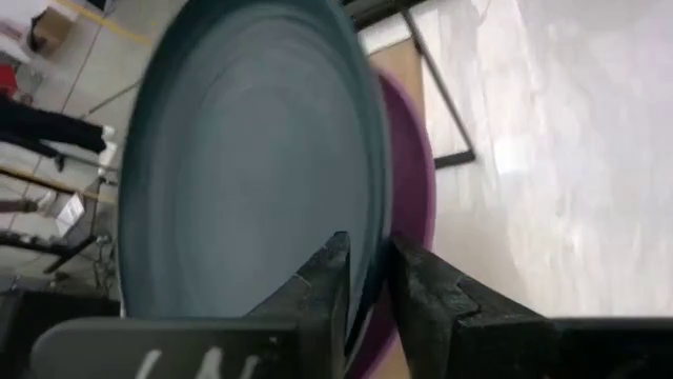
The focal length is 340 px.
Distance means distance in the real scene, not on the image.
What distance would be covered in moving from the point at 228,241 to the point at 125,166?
96mm

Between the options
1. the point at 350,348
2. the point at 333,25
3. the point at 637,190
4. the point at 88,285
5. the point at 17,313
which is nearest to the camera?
the point at 350,348

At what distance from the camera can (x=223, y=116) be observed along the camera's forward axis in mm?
177

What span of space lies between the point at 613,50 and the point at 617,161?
0.096 meters

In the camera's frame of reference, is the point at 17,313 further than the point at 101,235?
No

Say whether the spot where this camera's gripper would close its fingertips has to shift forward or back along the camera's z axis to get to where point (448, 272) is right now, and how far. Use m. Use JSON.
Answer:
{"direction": "back", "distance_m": 0.034}

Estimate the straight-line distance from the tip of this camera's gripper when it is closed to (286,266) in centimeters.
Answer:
4.6

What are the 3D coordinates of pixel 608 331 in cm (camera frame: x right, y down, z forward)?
(2.7, 1.4, 3.4)

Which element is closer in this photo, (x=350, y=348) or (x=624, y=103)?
(x=350, y=348)

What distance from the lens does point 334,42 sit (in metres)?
0.122

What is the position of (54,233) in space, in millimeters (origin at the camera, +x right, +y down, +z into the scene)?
(-2023, 284, 2388)

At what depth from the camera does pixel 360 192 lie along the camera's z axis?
0.384 ft

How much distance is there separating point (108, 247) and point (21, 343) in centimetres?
67.1

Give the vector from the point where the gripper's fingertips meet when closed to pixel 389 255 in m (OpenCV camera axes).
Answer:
(0.004, -0.001, -0.011)

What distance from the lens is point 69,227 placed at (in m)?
2.288

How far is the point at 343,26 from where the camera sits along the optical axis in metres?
0.109

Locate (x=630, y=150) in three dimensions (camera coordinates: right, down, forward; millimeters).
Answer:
(204, -30, 236)

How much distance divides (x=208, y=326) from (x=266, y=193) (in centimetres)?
12.3

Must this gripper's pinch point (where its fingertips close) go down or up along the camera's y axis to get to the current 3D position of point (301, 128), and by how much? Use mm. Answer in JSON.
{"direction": "up", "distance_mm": 46}

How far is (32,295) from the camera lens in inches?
63.85

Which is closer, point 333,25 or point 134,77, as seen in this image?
point 333,25

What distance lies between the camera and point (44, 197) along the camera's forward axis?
8.622 ft

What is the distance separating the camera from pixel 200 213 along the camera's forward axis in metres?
0.184

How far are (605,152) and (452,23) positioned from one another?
0.203 meters

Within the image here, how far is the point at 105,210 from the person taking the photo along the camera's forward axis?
240.2 cm

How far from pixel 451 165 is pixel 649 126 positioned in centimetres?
13.6

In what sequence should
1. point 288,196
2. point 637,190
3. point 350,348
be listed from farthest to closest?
point 637,190, point 288,196, point 350,348
